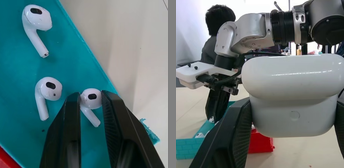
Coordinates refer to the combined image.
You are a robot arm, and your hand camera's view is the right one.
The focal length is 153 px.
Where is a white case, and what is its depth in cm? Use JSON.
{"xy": [293, 96], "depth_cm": 7.5}
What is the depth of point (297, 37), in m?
0.28
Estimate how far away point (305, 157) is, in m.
0.25
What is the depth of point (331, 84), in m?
0.07
